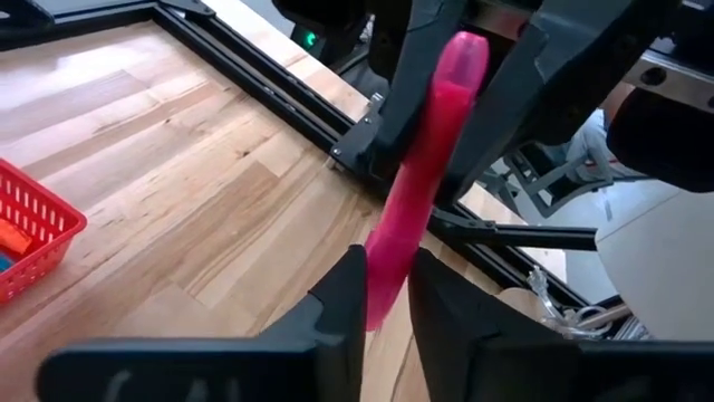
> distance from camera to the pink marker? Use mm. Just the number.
95
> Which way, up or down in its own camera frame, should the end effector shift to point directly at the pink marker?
up
